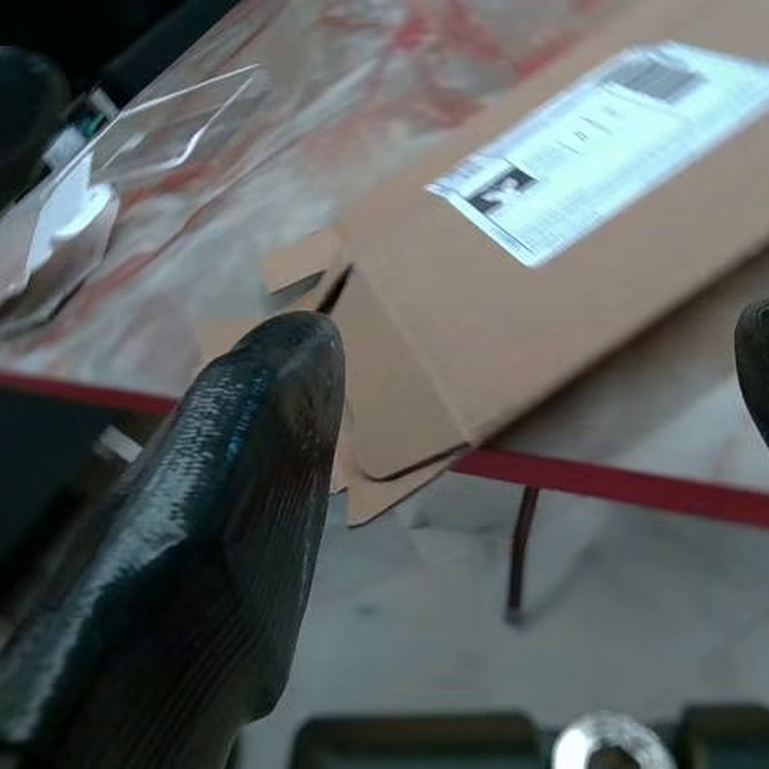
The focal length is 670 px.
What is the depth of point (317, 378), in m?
0.083
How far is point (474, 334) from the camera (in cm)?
20.8
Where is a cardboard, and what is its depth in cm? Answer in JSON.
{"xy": [462, 336], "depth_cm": 21.1}
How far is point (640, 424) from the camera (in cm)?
16.2
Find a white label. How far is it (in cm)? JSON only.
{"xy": [656, 107], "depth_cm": 24.2}
